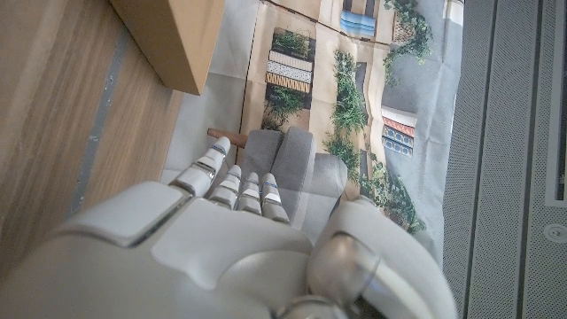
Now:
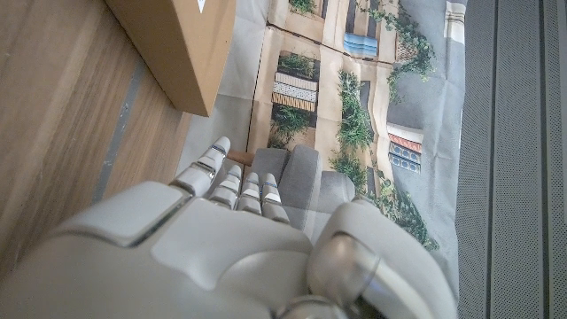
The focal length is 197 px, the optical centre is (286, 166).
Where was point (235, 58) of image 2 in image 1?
[227, 34]
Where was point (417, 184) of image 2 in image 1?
[409, 168]
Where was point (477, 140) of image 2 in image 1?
[468, 126]
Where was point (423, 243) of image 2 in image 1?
[412, 224]
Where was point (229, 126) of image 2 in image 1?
[221, 106]
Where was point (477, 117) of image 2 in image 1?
[470, 103]
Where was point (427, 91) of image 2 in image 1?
[423, 74]
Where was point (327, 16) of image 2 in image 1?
out of view
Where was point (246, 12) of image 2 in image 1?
out of view
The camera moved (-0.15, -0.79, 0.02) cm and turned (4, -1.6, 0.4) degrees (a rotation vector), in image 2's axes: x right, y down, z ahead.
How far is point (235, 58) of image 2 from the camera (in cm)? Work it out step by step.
Match in image 1: (227, 34)
Lens distortion: small, but non-square pixels can throw off triangulation
Depth ≈ 54.3 cm
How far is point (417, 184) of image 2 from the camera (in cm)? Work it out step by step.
Match in image 1: (409, 168)
Lens distortion: small
With the camera's turn undone = (409, 168) rotated by (-4, 1.6, -0.4) degrees = (417, 181)
Disparity in y = 181 - 184 = -3 px, too small to triangulate
Depth ≈ 65.7 cm
